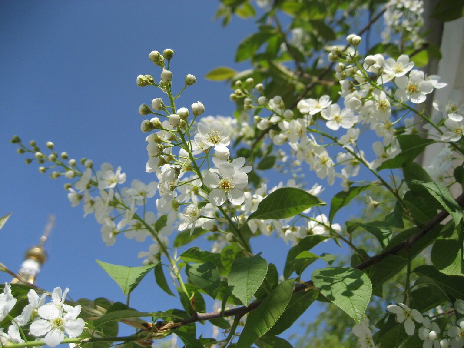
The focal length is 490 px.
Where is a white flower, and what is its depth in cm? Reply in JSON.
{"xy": [226, 185], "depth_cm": 19.3}
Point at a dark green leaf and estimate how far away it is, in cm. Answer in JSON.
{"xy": [285, 204], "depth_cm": 19.6}
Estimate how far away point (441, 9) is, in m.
0.282
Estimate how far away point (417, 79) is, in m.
0.229
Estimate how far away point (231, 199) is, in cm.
19.3
